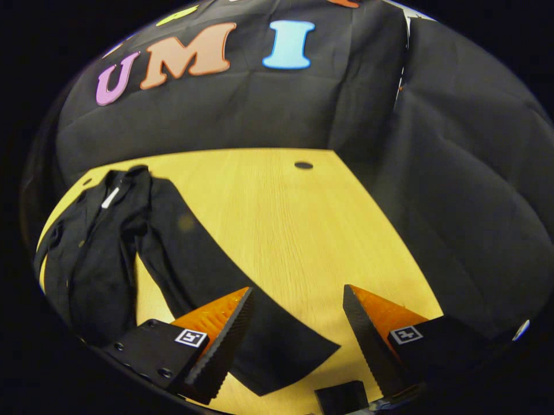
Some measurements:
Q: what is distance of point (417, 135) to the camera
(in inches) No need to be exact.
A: 22 inches from the camera.
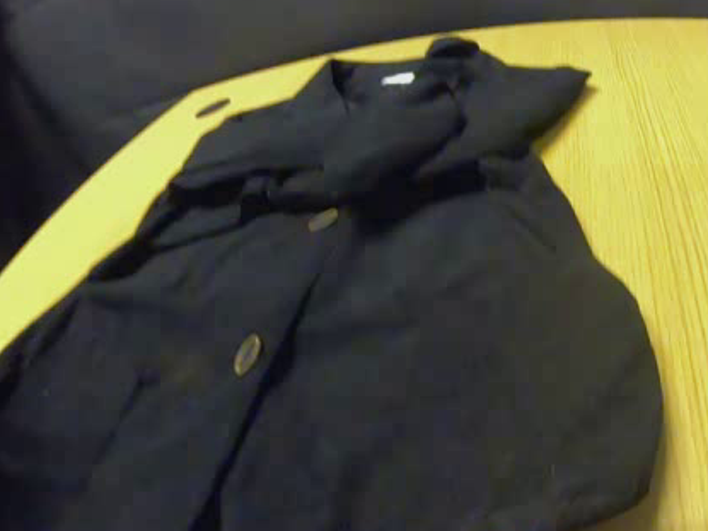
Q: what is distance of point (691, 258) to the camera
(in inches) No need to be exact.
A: 9 inches from the camera.
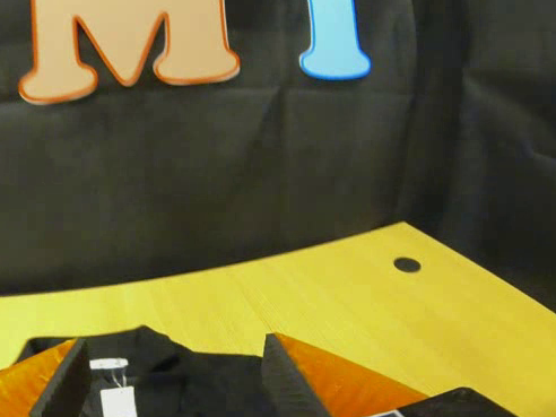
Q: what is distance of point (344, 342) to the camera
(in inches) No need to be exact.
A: 18 inches from the camera.
